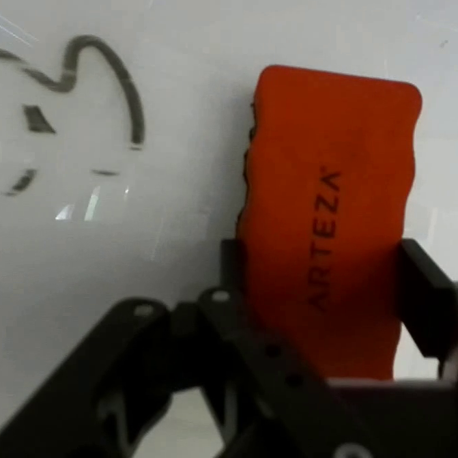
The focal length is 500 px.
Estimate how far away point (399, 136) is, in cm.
15.7
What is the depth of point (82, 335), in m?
0.168
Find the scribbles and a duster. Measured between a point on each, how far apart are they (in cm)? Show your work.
Scribbles: at (38, 120), depth ~ 16.3 cm
Duster: at (330, 212), depth ~ 15.5 cm
Difference across the image ~ 9.8 cm
Depth difference = 16.3 - 15.5 = 0.8 cm
Distance = sqrt(difference across the image**2 + depth difference**2) = sqrt(9.8**2 + 0.8**2) = 9.8 cm
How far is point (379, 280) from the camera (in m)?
0.157
